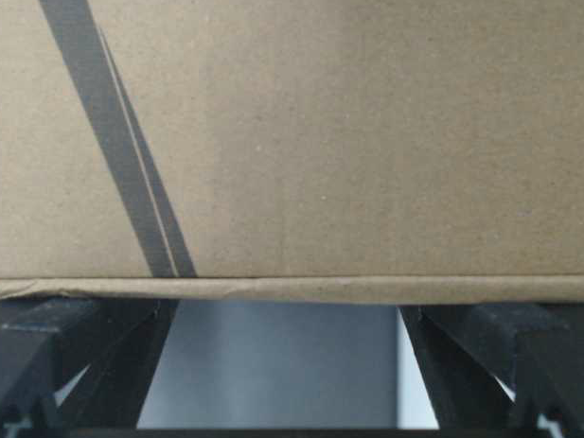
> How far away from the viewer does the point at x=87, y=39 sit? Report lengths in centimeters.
9.5 centimetres
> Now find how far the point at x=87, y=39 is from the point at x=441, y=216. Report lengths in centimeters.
6.4 centimetres
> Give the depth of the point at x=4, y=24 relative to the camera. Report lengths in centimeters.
9.6 centimetres
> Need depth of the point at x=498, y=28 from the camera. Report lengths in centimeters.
9.1 centimetres
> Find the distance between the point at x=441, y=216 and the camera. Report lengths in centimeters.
10.3 centimetres
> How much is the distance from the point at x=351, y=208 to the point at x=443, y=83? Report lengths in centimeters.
2.5 centimetres
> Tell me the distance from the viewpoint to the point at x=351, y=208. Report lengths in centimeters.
10.4 centimetres
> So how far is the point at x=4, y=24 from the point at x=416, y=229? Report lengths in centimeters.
7.4 centimetres
